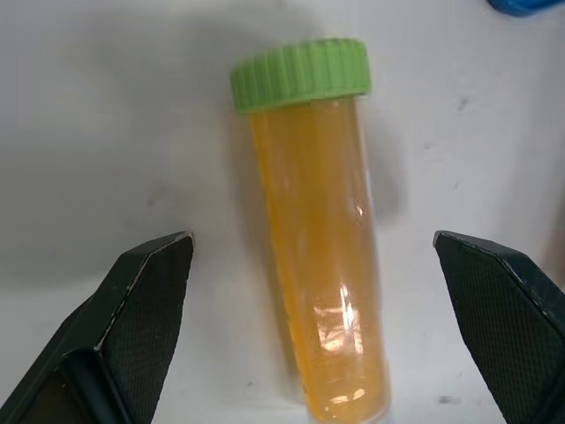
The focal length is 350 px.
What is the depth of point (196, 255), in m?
0.110
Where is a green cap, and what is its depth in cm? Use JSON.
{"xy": [293, 74], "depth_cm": 7.9}
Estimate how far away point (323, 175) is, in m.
0.089
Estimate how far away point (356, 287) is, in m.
0.099
